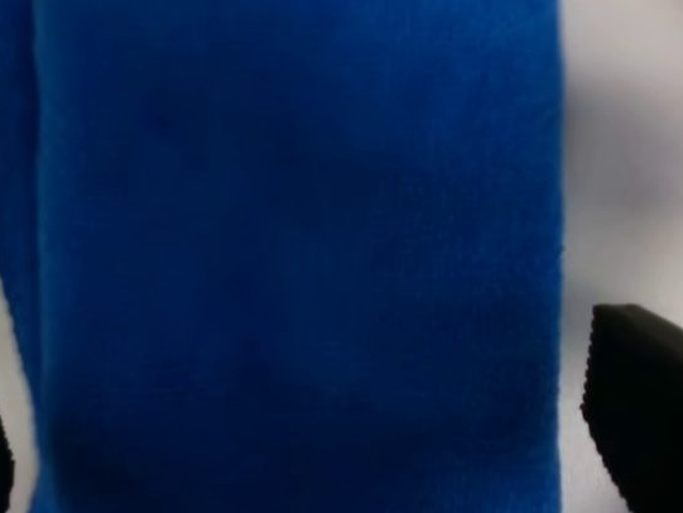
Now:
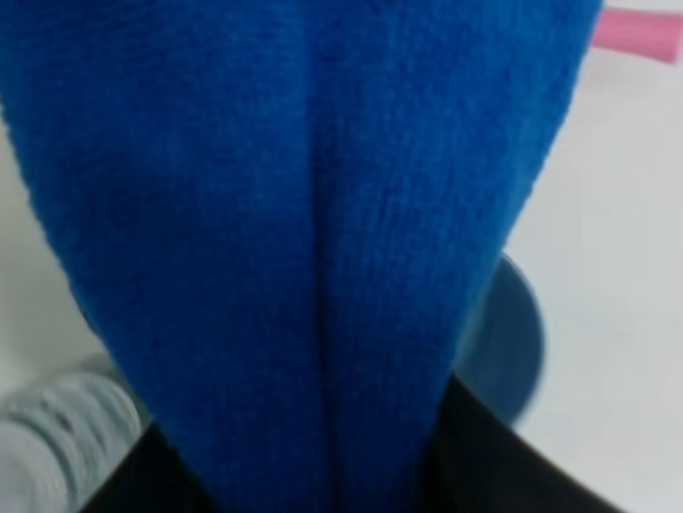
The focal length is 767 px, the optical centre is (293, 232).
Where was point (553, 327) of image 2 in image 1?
out of view
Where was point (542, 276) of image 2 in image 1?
out of view
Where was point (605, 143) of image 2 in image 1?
out of view
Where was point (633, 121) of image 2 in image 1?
out of view
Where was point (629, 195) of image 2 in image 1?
out of view
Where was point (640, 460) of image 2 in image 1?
out of view
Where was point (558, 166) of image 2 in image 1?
out of view
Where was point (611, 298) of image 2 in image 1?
out of view
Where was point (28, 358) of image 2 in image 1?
out of view
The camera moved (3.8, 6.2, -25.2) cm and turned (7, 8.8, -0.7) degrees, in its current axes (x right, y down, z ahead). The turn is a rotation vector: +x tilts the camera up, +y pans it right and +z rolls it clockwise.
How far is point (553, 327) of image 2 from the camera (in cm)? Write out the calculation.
Match in image 1: out of view, so can't triangulate
Depth ≈ 35.6 cm
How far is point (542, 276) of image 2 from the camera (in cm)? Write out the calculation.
Match in image 1: out of view, so can't triangulate
Depth ≈ 35.8 cm
